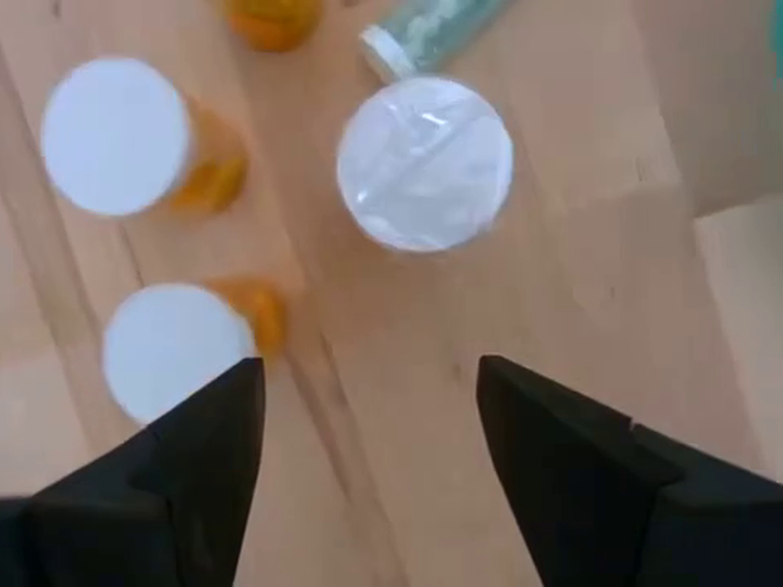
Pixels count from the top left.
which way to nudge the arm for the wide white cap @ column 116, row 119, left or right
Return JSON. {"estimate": "left"}
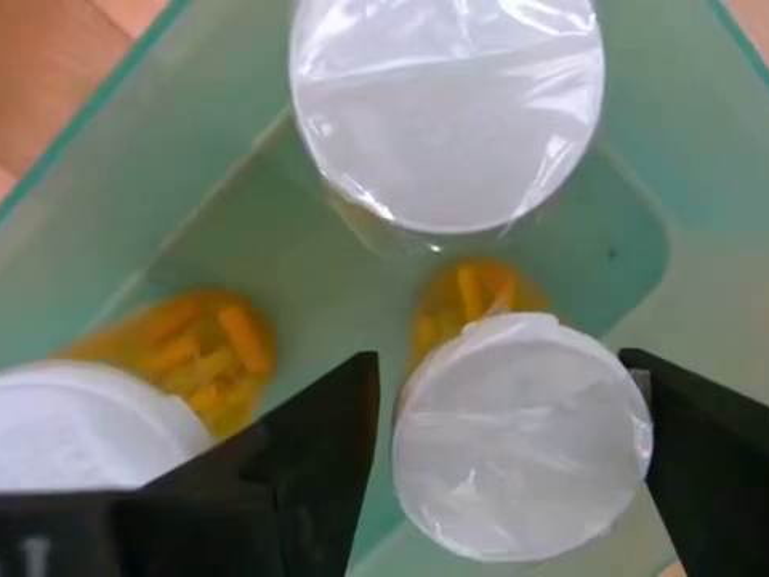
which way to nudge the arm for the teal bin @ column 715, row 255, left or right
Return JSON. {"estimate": "right"}
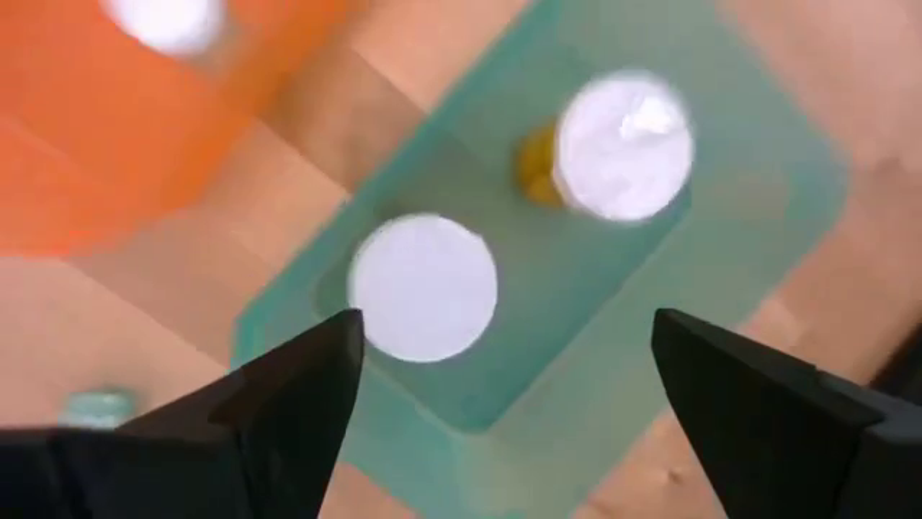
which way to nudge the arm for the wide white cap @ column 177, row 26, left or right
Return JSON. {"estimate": "left"}
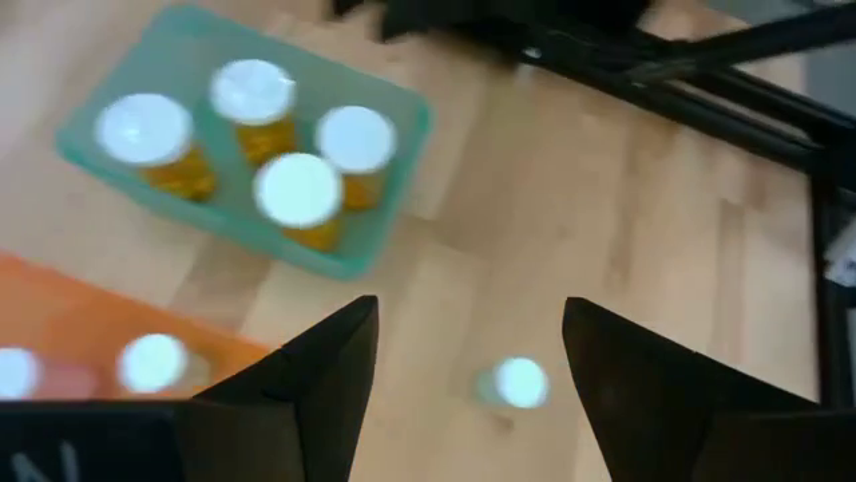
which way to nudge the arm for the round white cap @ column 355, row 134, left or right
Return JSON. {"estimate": "left"}
